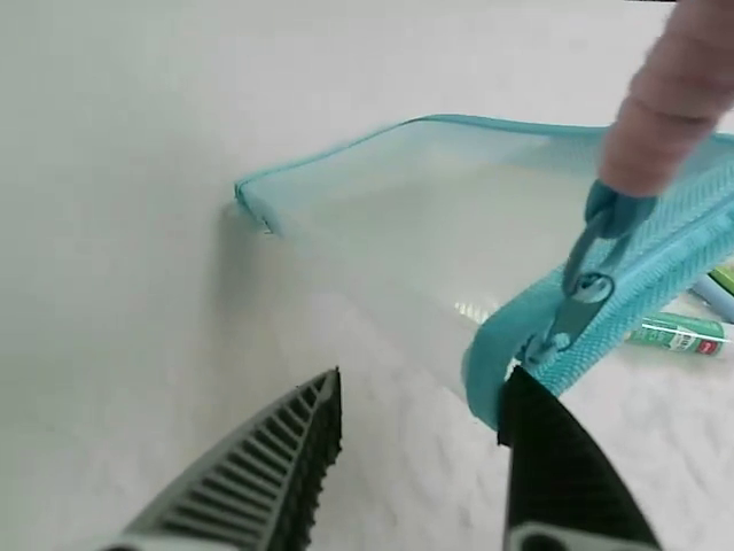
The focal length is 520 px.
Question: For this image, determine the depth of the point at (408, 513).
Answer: 24.0 cm.

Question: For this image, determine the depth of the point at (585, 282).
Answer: 12.0 cm.

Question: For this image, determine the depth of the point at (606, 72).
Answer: 33.3 cm.

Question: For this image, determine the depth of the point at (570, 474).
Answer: 9.1 cm.

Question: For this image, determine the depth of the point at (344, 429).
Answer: 25.0 cm.

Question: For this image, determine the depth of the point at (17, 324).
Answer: 25.5 cm.

